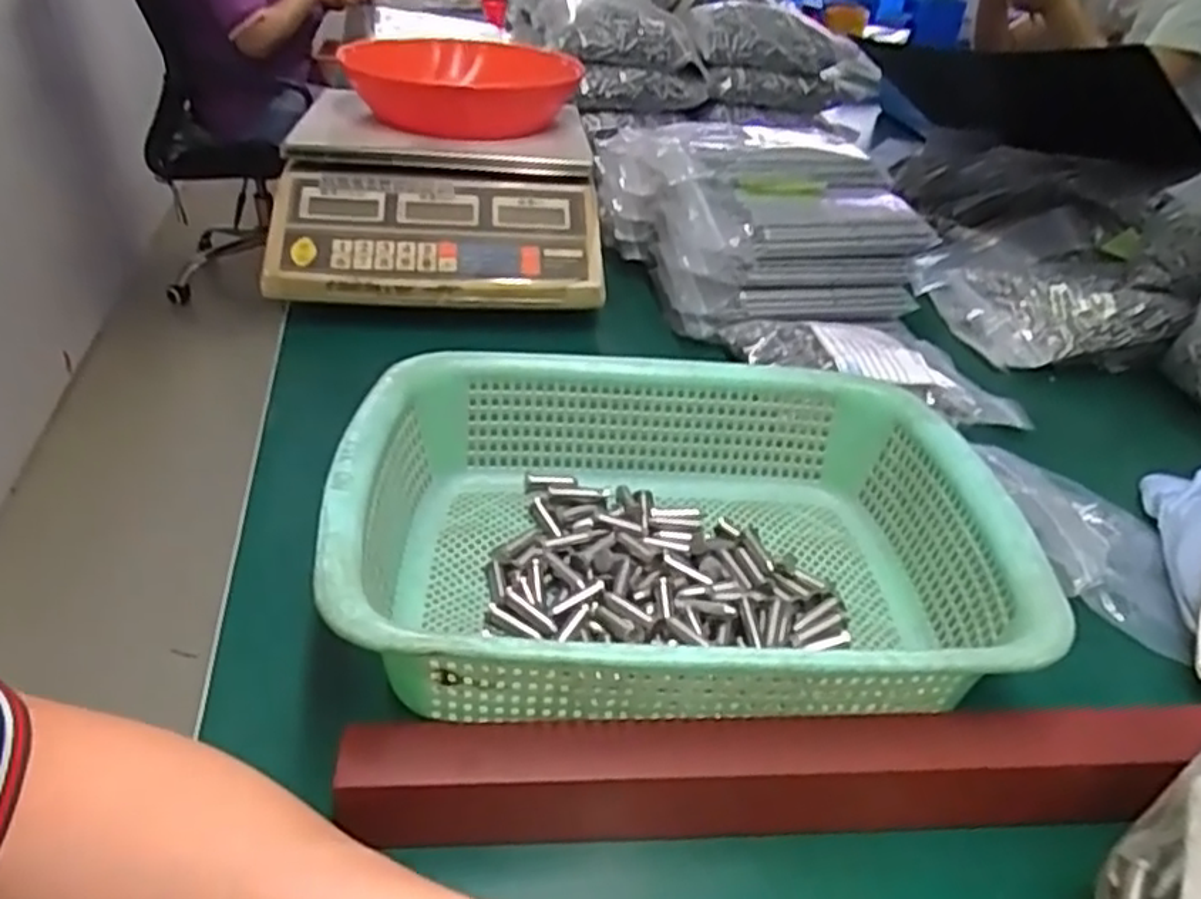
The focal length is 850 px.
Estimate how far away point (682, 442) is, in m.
0.357
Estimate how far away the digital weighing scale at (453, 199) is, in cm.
71.3
